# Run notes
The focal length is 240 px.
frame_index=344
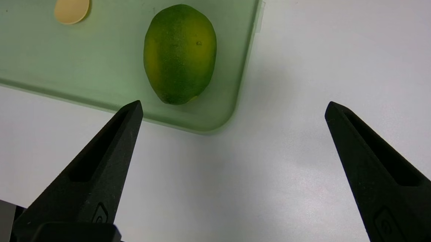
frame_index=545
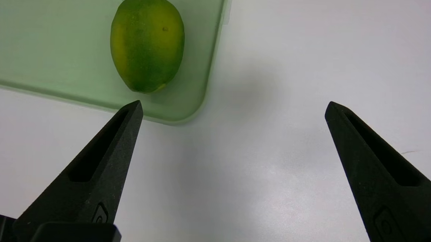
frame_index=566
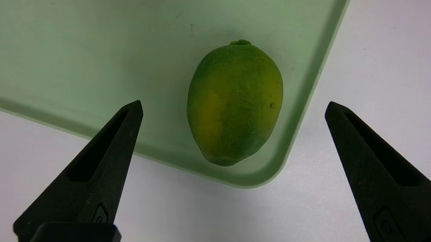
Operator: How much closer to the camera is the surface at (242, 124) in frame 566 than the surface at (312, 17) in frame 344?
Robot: 85 mm
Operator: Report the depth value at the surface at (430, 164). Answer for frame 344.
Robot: 219 mm
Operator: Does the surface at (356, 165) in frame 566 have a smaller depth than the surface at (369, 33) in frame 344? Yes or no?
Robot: Yes
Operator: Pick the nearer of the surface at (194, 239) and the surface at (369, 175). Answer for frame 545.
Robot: The surface at (369, 175)
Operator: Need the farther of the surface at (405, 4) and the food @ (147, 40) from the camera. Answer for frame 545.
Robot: The surface at (405, 4)
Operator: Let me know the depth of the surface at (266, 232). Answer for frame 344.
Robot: 245 mm
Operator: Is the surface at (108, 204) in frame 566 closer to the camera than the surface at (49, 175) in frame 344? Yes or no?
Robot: Yes
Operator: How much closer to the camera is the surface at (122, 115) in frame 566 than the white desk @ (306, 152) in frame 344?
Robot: 132 mm
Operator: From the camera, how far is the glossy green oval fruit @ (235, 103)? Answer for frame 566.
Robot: 139 mm
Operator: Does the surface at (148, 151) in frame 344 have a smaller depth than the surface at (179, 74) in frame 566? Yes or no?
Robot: No
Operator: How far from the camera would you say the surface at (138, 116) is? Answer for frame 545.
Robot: 115 mm
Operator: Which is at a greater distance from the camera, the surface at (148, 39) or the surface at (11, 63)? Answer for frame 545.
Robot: The surface at (11, 63)
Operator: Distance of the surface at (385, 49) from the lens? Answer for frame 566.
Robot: 198 mm
